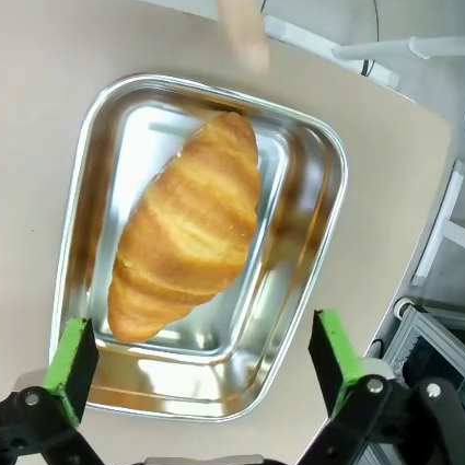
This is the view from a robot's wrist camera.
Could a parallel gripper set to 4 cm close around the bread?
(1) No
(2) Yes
1
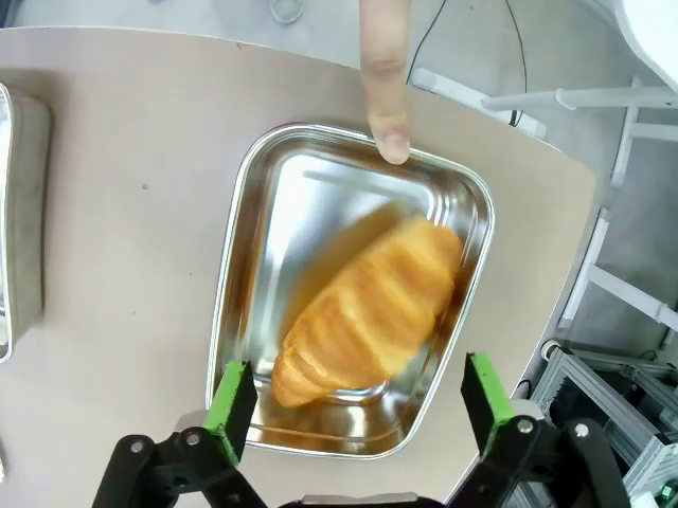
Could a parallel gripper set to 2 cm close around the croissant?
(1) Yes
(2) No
2
